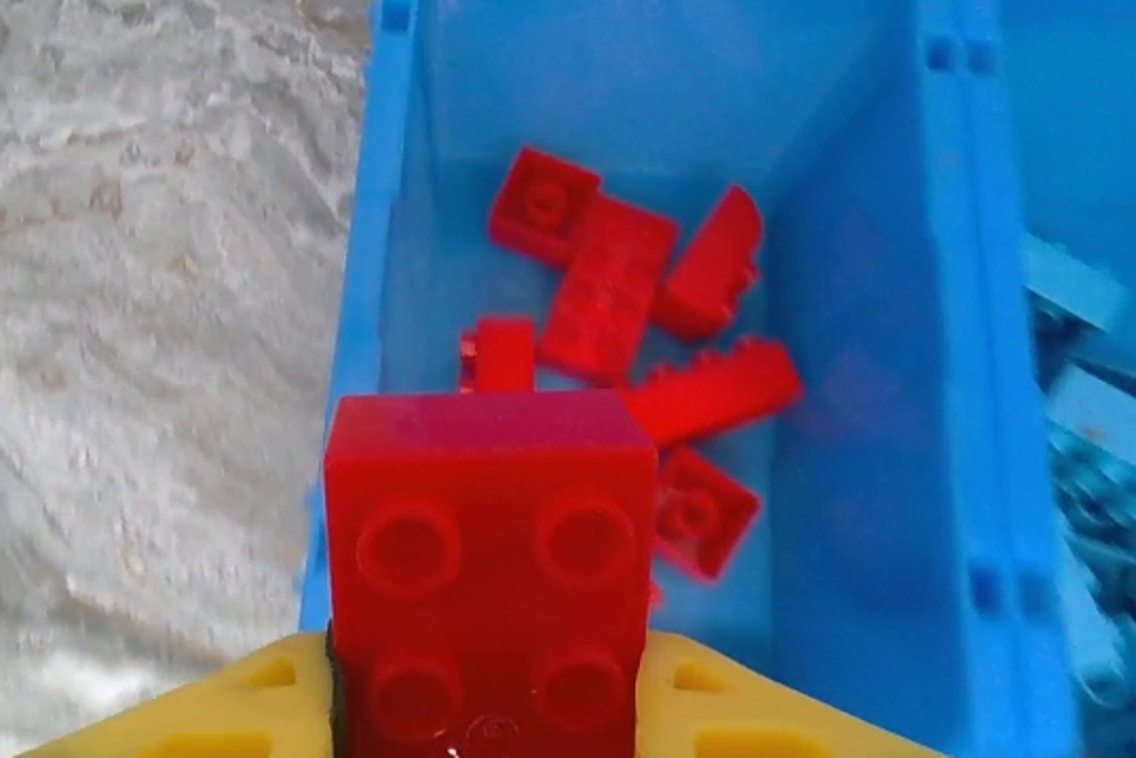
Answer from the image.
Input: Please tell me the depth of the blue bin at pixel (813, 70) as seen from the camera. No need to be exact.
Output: ~26 cm
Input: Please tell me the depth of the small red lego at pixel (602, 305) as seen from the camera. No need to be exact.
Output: ~29 cm
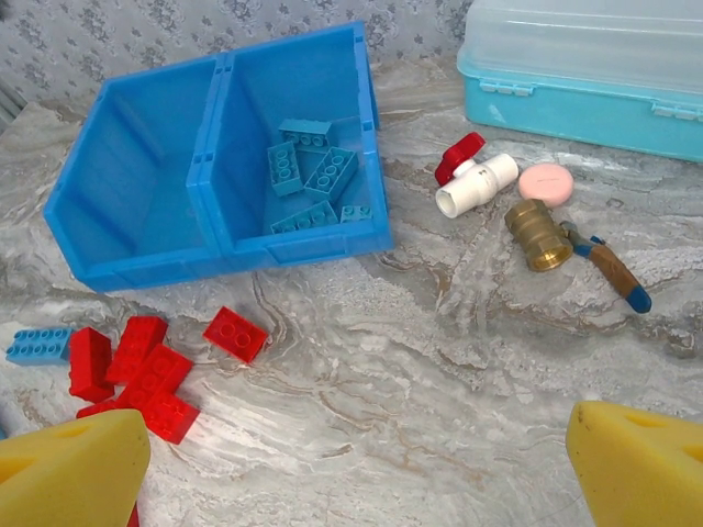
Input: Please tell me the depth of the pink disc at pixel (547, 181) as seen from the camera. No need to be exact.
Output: ~40 cm
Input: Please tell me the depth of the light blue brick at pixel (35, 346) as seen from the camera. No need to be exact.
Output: ~42 cm
